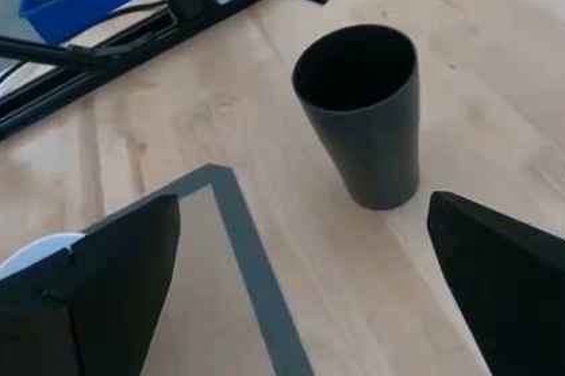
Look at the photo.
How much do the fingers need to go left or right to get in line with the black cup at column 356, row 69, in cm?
5.7 cm to the right
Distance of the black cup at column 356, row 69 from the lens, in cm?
30.7 cm
